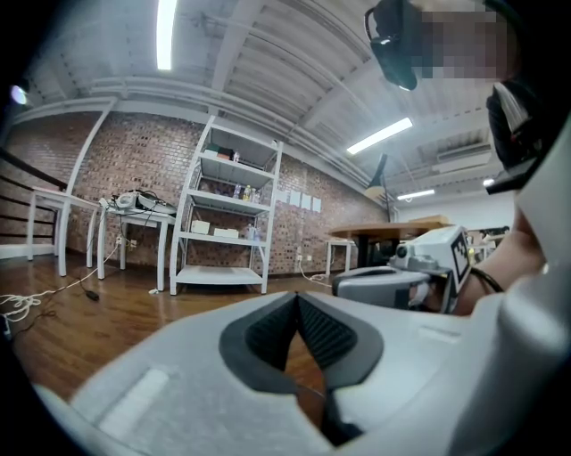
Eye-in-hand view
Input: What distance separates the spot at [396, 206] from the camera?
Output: 172in or so.
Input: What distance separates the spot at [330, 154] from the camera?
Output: 110in or so.
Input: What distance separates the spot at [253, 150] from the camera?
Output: 67in or so.
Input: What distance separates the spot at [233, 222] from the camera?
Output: 75in or so.
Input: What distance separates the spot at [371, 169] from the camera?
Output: 130in or so.
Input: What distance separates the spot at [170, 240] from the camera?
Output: 56in or so.
